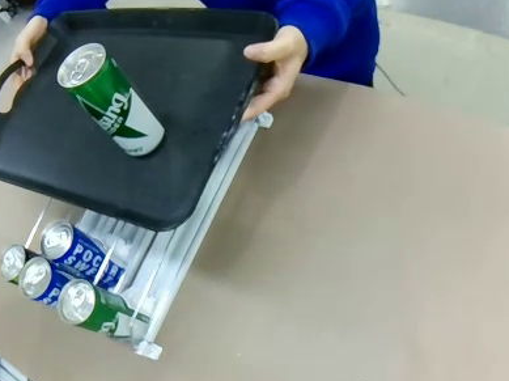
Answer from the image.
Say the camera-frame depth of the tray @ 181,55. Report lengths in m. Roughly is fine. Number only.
0.56

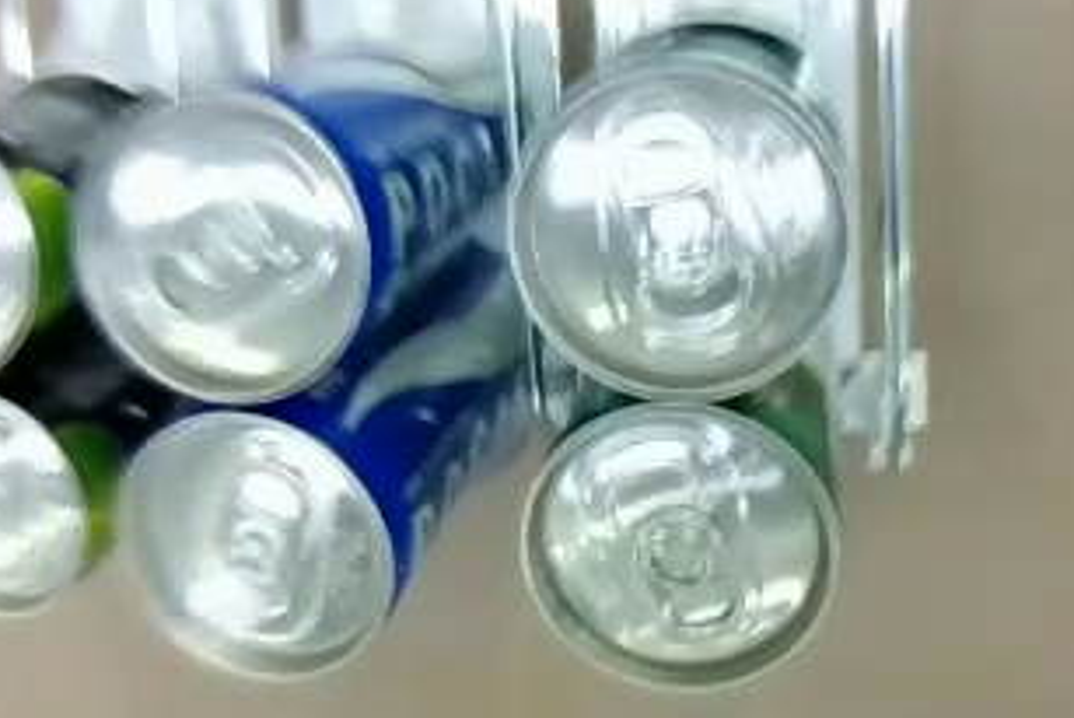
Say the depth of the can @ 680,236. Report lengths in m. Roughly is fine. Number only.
0.18

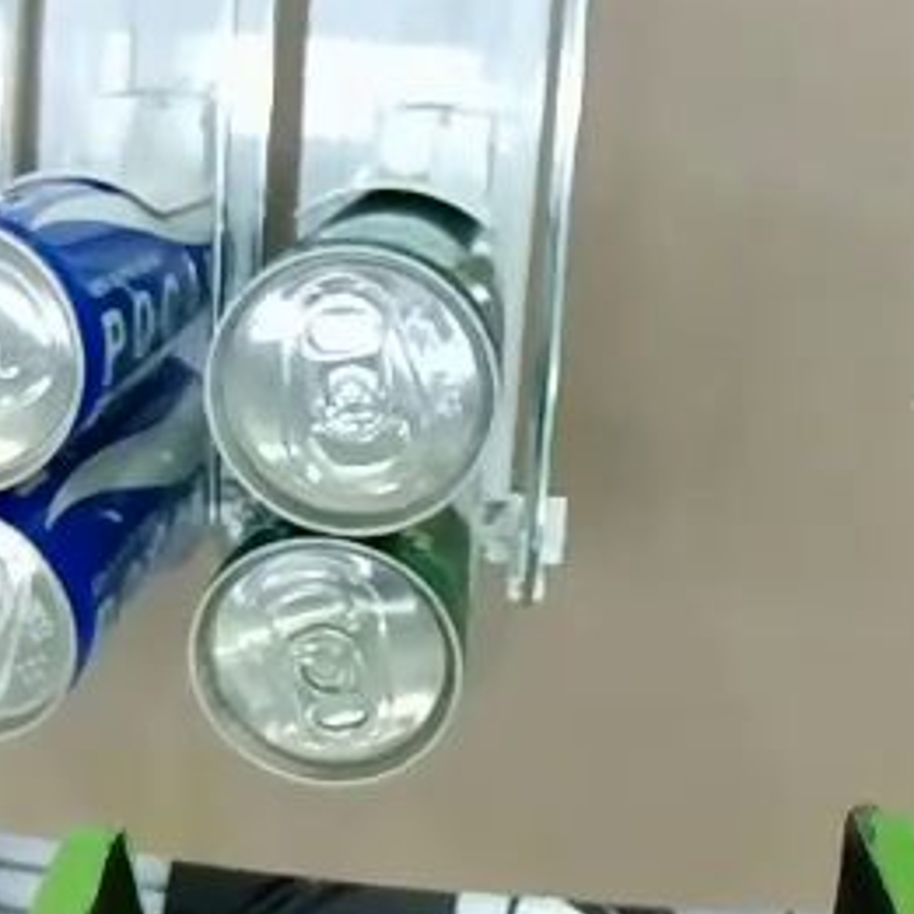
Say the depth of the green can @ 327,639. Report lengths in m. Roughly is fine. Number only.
0.23

